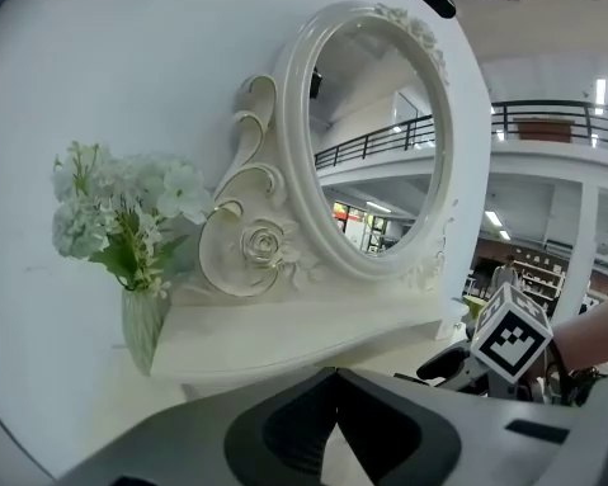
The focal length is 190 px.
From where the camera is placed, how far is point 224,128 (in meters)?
0.272

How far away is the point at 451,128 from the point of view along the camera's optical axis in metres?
0.440

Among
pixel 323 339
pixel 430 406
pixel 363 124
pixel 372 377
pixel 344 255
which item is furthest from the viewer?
pixel 363 124

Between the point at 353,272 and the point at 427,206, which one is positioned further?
the point at 427,206

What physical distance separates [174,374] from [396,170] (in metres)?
3.869

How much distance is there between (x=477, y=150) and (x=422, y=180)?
277.5 centimetres

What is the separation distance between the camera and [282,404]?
5.9 centimetres

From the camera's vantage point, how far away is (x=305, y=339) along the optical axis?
0.214m

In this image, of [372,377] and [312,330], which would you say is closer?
[372,377]

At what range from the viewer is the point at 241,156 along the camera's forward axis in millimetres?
253

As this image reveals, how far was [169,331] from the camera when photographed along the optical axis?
0.184 m

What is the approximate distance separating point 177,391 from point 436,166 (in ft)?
2.416

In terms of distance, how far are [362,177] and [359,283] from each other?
3.977 meters

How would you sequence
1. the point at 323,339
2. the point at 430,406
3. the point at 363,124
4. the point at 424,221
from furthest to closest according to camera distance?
the point at 363,124, the point at 424,221, the point at 323,339, the point at 430,406

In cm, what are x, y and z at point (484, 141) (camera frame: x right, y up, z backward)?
(86.9, 56.7, -68.7)

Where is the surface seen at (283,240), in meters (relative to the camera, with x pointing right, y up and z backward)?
(-0.030, 0.004, -0.290)

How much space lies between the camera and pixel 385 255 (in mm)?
425

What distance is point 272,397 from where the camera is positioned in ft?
0.211

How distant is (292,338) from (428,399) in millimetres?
185

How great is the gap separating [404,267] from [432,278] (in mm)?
173

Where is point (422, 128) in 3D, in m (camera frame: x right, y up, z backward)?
(2.190, 2.352, -3.160)

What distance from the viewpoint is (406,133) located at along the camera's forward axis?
3414mm

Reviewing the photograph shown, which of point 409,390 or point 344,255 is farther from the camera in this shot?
point 344,255
